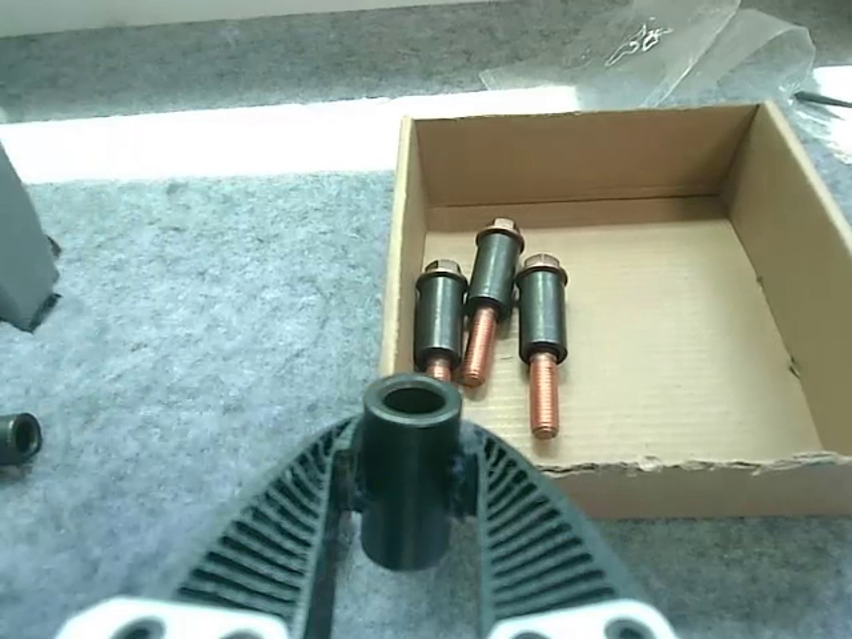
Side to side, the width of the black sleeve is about 1.9 cm.
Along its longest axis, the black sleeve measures 3.8 cm.
